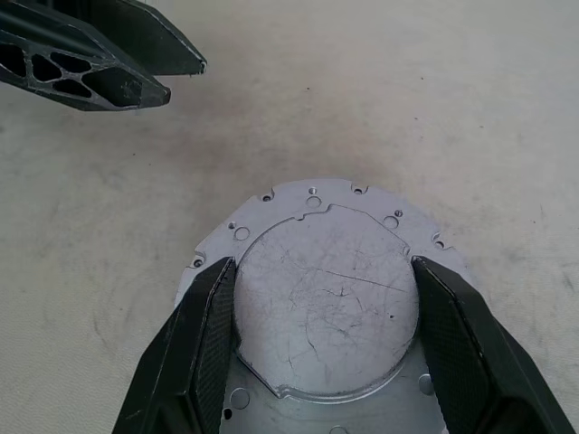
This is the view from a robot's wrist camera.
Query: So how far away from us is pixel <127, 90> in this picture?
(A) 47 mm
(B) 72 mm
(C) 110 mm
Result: (C) 110 mm
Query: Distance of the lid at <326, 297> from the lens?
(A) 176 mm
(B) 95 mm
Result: (B) 95 mm
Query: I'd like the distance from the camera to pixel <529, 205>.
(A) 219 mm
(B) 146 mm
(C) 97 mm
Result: (B) 146 mm
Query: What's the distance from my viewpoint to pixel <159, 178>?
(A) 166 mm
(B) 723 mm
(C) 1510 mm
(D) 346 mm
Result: (A) 166 mm
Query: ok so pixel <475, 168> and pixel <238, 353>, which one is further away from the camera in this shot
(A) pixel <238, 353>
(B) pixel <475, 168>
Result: (B) pixel <475, 168>
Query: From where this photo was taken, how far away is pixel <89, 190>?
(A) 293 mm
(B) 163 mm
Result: (B) 163 mm
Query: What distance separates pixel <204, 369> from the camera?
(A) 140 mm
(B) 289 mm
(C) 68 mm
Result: (C) 68 mm
